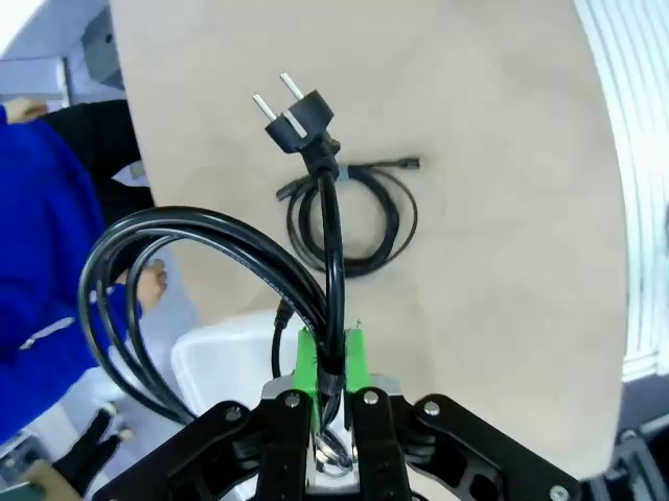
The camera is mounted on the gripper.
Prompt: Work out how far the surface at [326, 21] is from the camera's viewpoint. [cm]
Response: Estimated at 37.3 cm.

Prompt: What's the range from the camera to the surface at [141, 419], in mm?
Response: The depth is 2074 mm.

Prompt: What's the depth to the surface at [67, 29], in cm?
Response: The depth is 103.9 cm.

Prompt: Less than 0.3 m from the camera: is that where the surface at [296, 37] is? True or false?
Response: false

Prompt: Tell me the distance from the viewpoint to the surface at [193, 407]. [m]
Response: Estimated at 0.446 m.

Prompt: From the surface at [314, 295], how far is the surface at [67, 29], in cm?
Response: Estimated: 167.1 cm.

